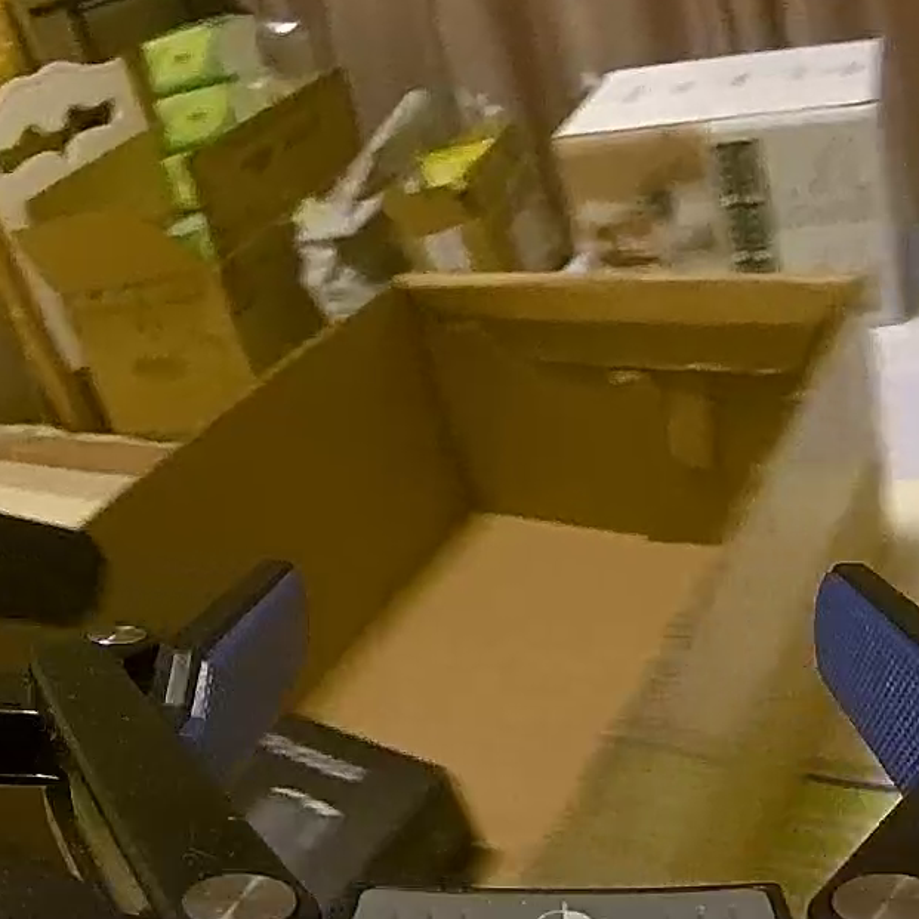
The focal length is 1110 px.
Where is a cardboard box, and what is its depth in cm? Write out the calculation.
Pixel: (751, 166)
Endpoints: (569, 211), (890, 178)
Apparent span = √((890 − 569)² + (211 − 178)²) = 323 px
True span ≈ 18.3 cm
Distance from the camera = focal length × true span ÷ apparent span = 1110 × 18.3 ÷ 323 = 62.9 cm
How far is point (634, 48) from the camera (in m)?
1.670
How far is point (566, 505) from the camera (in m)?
0.507
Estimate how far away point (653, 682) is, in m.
0.233
